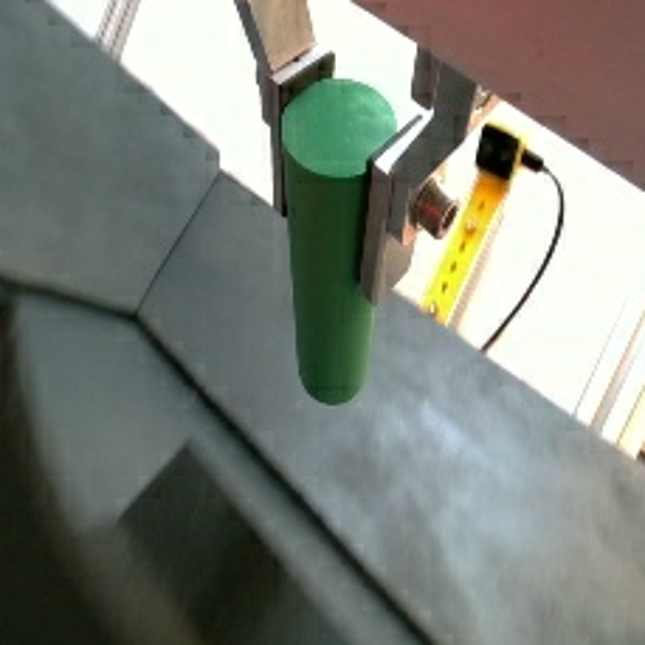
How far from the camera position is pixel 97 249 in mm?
384

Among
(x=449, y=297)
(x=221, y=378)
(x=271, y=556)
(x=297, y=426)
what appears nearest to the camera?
(x=271, y=556)

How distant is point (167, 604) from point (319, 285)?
0.11m

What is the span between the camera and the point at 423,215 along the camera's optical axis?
0.11 meters

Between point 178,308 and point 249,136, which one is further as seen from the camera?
point 249,136

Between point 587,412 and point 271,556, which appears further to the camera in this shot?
point 587,412

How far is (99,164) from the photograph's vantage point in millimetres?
400

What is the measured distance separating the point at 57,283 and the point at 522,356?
45.3cm

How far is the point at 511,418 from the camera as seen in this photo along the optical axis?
1.195 feet

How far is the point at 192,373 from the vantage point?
380 mm

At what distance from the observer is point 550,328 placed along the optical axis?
47.6 cm

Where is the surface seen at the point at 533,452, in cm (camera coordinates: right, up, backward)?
(16.5, -7.6, -34.7)

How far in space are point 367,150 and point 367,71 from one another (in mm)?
579

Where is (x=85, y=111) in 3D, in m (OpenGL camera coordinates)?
(-0.217, 0.146, -0.396)

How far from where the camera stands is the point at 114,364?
32.6 centimetres

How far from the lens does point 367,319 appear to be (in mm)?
160

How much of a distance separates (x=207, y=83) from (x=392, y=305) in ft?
1.62

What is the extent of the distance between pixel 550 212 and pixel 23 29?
1.771 ft

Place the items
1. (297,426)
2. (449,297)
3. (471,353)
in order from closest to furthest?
(297,426) < (471,353) < (449,297)

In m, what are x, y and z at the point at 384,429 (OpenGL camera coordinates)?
(0.049, -0.064, -0.352)

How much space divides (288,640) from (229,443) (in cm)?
18.5

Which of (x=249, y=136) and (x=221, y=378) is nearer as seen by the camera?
(x=221, y=378)

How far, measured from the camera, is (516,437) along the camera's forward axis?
0.35 metres
